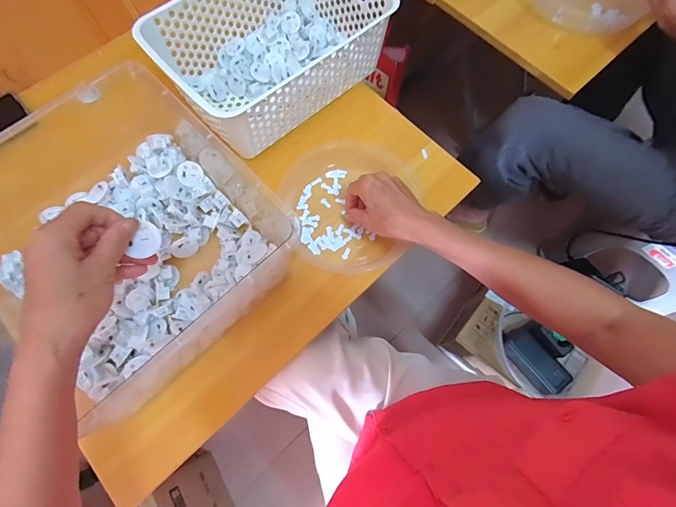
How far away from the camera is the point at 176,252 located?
17.78 inches

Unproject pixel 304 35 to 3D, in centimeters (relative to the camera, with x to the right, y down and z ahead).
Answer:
(-5.5, -35.8, 58.1)

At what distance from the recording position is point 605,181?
0.566 metres

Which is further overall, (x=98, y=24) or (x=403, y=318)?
(x=403, y=318)

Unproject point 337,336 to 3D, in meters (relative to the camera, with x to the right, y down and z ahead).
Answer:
(0.000, 0.112, 0.477)

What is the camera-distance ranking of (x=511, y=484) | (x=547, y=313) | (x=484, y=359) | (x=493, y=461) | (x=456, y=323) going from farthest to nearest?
(x=456, y=323)
(x=484, y=359)
(x=547, y=313)
(x=493, y=461)
(x=511, y=484)

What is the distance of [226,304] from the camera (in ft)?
1.314

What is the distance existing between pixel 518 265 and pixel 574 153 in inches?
12.48

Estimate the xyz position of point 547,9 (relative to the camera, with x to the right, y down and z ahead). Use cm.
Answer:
(36.4, -42.4, 61.3)

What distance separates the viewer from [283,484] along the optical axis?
86.9 cm

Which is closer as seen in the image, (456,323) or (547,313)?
(547,313)

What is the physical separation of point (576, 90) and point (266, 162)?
19.84 inches

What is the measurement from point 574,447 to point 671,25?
2.079 feet

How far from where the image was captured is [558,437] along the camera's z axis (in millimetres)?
255

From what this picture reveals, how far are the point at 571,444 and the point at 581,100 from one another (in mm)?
1059

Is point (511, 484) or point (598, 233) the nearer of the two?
point (511, 484)

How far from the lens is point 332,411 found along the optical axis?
44.3 cm

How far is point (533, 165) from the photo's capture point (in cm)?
58.2

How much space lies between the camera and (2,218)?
0.490 metres

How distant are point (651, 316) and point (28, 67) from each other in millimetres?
862

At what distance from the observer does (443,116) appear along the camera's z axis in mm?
1020

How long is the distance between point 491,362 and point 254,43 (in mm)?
745

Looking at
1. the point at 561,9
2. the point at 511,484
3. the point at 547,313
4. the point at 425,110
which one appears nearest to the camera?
the point at 511,484
